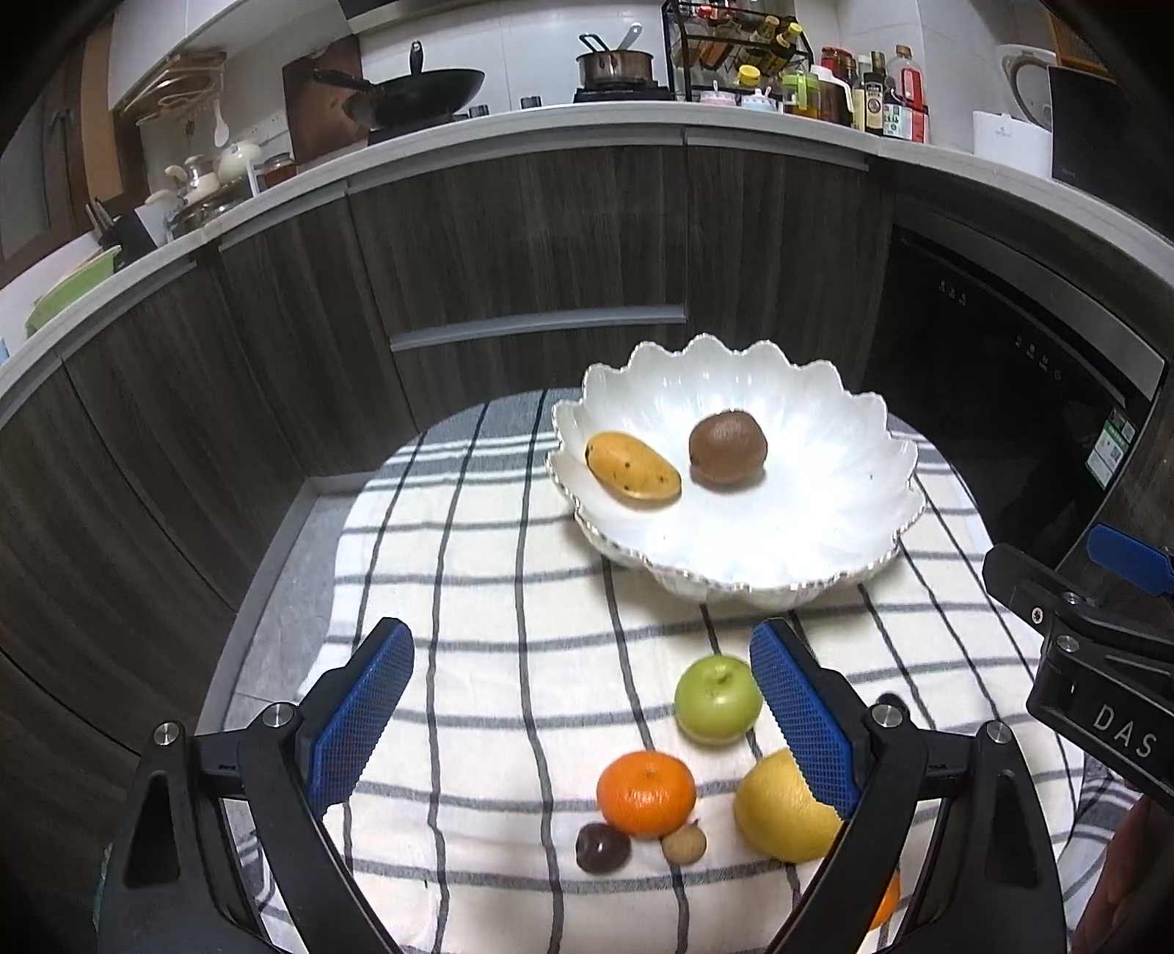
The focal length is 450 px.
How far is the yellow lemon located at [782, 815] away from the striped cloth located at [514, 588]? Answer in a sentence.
The Euclidean distance from the yellow lemon located at [782, 815] to the striped cloth located at [514, 588] measures 22.5 centimeters.
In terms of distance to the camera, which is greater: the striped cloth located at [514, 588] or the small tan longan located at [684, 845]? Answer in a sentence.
In terms of distance to the camera, between the striped cloth located at [514, 588] and the small tan longan located at [684, 845] the larger belongs to the striped cloth.
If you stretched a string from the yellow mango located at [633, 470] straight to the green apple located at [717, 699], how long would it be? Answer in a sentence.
The vector from the yellow mango located at [633, 470] to the green apple located at [717, 699] has a length of 17.5 centimeters.
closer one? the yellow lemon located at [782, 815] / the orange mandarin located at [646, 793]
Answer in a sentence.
In the comparison between the yellow lemon located at [782, 815] and the orange mandarin located at [646, 793], the closer to the camera is the yellow lemon.
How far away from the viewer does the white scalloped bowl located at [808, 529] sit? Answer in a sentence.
The depth of the white scalloped bowl located at [808, 529] is 31.5 centimeters.
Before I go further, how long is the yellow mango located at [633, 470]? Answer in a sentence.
From one end to the other, the yellow mango located at [633, 470] is roughly 7.9 centimeters.
